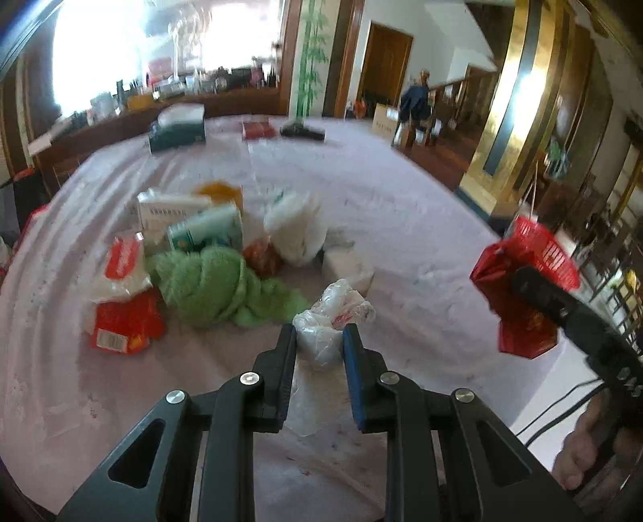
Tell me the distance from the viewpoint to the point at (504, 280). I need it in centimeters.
Depth: 11.4 cm.
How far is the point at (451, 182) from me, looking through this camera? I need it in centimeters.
Roughly 221.3 cm from the viewpoint.
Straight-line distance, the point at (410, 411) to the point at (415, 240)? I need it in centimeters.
Looks like 29.2 cm.
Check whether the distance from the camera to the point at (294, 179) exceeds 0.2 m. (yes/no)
yes
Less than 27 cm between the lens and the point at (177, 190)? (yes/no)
no
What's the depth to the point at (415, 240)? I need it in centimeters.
32.3 cm from the camera.
